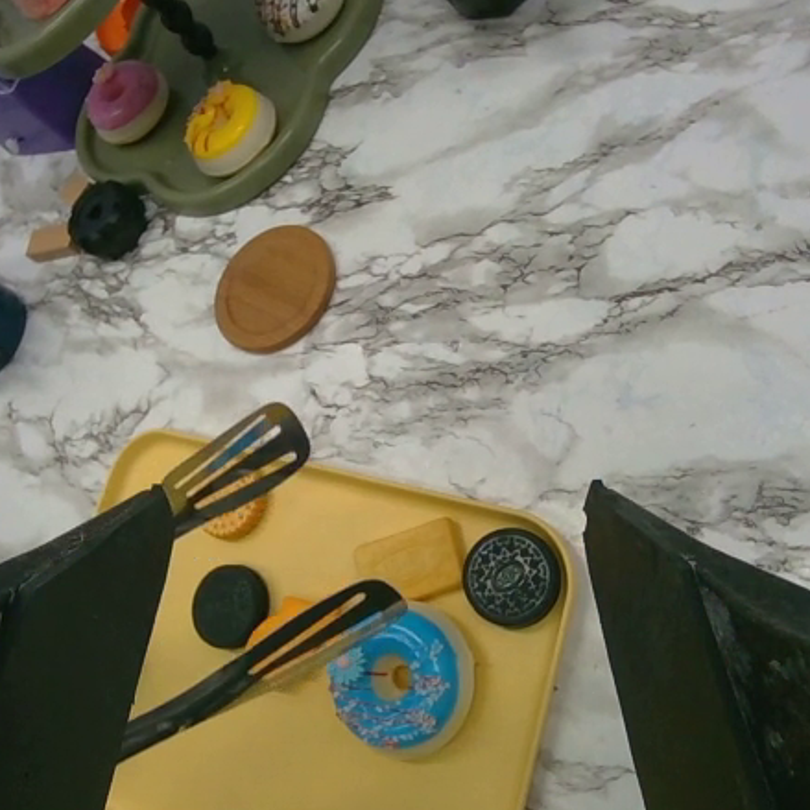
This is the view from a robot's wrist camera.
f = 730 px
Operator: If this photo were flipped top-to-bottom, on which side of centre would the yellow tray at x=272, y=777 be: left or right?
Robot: left
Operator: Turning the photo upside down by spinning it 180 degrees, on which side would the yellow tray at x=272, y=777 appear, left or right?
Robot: right
